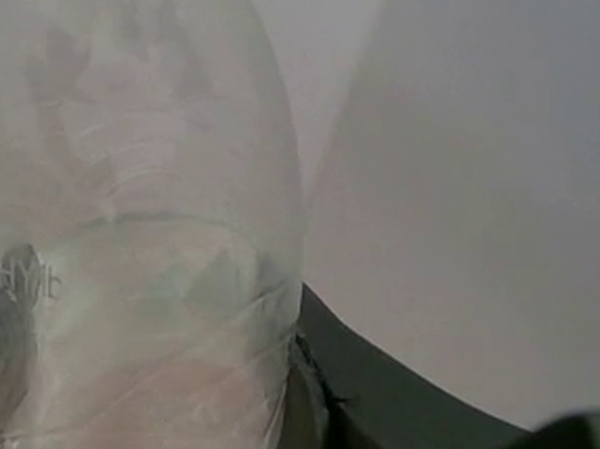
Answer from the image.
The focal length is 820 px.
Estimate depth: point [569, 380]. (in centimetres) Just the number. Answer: 47.9
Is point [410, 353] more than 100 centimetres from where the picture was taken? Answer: no
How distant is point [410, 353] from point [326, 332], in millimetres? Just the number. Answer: 495
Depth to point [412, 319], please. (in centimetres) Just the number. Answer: 59.6
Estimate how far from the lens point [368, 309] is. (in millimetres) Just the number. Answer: 639
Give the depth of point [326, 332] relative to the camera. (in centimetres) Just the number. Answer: 11.0
